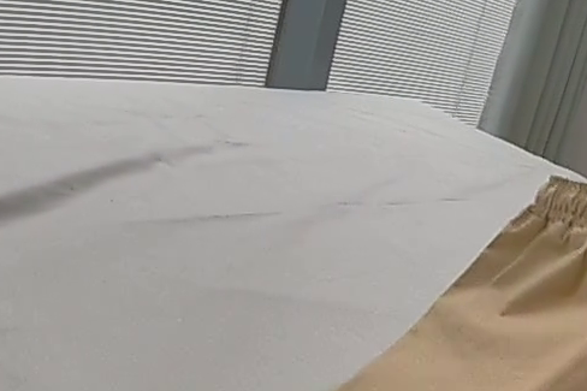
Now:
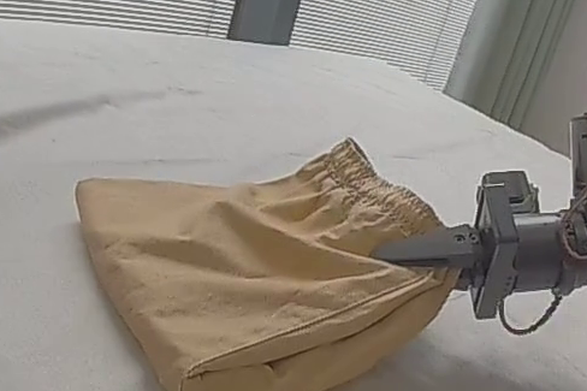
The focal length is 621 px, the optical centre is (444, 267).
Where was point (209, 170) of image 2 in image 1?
[265, 224]
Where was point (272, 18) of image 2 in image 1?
[308, 61]
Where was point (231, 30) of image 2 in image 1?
[268, 75]
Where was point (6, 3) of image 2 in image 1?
[49, 59]
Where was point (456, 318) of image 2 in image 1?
hidden
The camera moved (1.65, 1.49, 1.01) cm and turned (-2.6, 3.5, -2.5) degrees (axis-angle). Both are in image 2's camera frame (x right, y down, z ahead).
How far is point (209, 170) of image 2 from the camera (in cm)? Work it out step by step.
Match in image 1: (265, 224)
Lens distortion: too large to triangulate
Depth by eye ~ 61.6 cm
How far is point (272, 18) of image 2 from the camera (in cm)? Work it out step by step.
Match in image 1: (308, 61)
Lens distortion: too large to triangulate
Depth by eye ~ 142.1 cm
